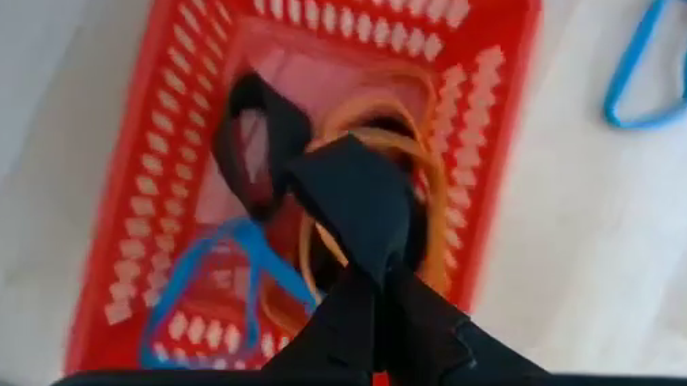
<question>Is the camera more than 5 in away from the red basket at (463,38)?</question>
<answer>Yep.</answer>
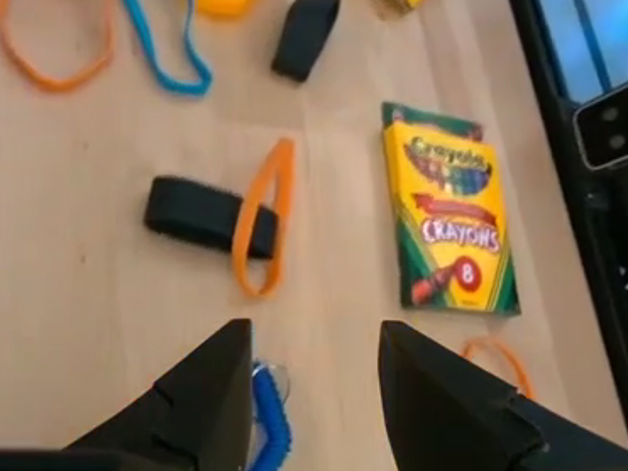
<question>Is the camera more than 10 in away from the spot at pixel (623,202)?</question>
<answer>Yep.</answer>
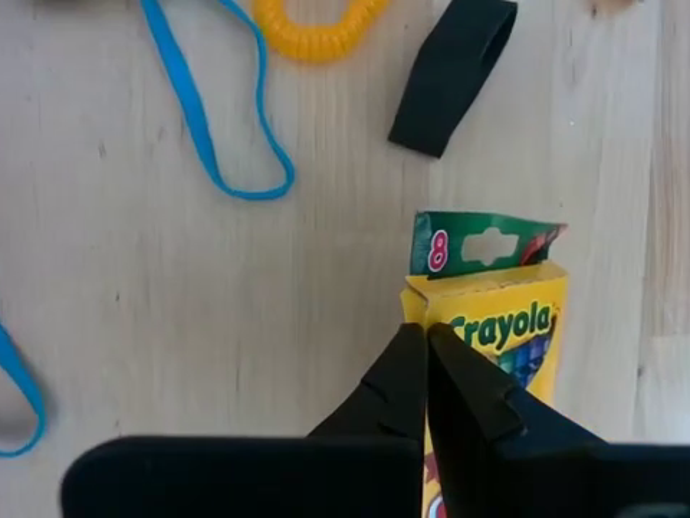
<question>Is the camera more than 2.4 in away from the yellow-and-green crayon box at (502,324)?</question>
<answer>Yep.</answer>
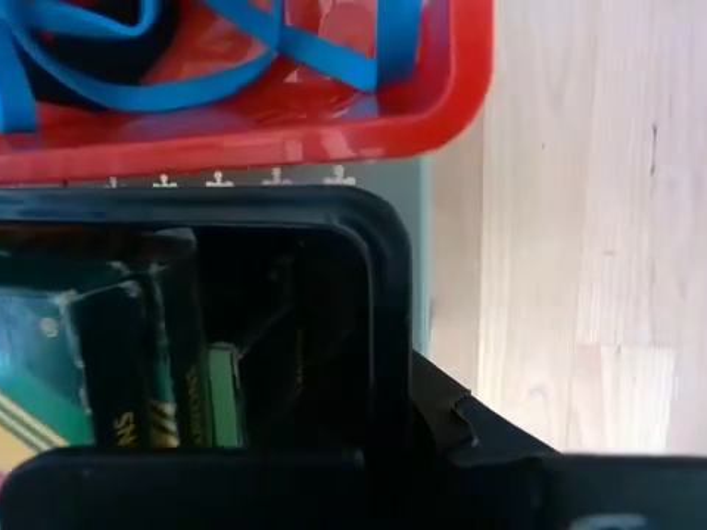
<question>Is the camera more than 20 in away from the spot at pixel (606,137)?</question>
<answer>Nope.</answer>
